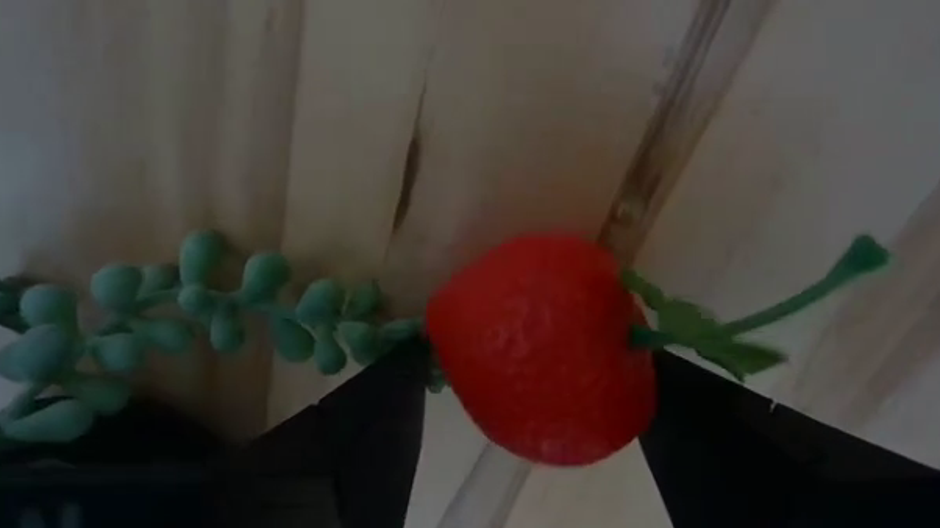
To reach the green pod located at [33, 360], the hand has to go left.
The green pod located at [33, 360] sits four inches from the camera.
